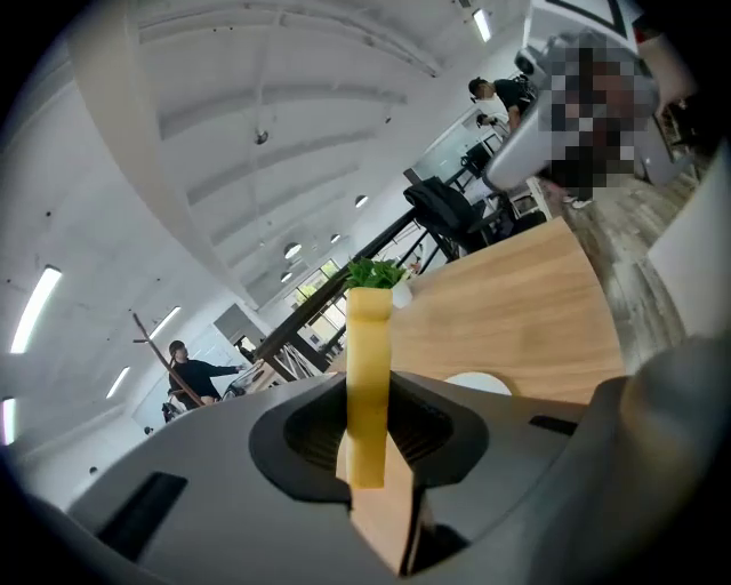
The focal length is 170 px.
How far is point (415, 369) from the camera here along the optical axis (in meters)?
0.36

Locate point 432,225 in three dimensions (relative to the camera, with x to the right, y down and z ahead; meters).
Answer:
(0.510, -0.492, 1.207)

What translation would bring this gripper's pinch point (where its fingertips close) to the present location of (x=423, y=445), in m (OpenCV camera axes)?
(0.020, 0.021, -0.046)

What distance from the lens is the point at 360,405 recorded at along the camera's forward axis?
80mm

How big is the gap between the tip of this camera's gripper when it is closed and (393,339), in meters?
0.44

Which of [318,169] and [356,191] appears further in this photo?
[356,191]

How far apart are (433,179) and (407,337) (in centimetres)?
136.3

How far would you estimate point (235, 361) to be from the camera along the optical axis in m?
4.15

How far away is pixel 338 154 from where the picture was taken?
4337mm

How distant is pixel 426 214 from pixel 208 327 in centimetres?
585.0

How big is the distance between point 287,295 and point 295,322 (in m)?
6.40

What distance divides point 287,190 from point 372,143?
3.49 m

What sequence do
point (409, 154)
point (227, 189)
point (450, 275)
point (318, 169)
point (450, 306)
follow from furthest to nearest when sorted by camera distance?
1. point (409, 154)
2. point (318, 169)
3. point (227, 189)
4. point (450, 275)
5. point (450, 306)

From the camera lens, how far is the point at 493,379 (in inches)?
8.18

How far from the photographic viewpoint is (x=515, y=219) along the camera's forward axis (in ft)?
3.49

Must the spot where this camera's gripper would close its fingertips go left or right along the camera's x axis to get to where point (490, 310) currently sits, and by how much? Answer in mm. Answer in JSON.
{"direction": "right", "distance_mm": 270}

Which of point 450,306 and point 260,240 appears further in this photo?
point 260,240

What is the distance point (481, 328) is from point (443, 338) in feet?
0.30

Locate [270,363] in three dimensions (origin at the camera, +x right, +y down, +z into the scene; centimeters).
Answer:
(-43.3, 33.6, 70.0)

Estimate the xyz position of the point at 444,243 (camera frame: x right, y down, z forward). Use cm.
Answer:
(75.2, -44.0, 150.4)

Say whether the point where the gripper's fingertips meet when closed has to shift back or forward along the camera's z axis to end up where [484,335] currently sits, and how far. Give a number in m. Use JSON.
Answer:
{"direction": "forward", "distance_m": 0.187}

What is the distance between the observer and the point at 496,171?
9.9 cm

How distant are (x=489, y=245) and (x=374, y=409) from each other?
1108mm

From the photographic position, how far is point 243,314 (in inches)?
182.86

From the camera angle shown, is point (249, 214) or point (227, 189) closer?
point (227, 189)

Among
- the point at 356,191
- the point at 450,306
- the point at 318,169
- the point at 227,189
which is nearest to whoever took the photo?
the point at 450,306

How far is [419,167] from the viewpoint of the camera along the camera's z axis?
5.95m
